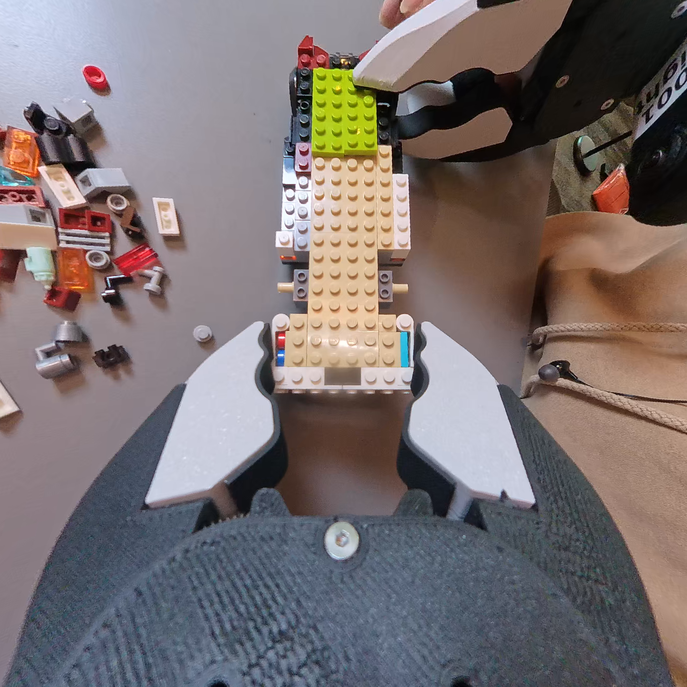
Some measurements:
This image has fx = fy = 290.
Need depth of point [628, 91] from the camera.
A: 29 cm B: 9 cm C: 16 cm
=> C
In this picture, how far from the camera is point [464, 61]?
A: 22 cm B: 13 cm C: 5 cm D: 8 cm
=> B
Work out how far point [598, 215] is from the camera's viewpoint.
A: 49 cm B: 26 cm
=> B
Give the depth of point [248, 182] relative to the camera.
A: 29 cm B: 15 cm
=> B
